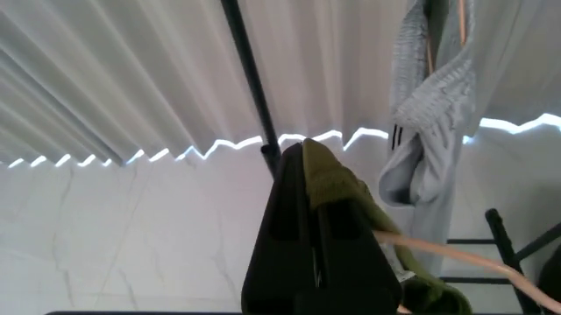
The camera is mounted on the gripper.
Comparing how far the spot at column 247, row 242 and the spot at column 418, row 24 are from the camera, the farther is the spot at column 247, row 242.
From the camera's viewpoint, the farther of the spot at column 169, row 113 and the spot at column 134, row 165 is the spot at column 134, row 165.
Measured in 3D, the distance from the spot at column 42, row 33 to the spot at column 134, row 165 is 0.80 m.
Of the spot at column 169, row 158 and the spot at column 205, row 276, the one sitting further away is the spot at column 169, row 158.
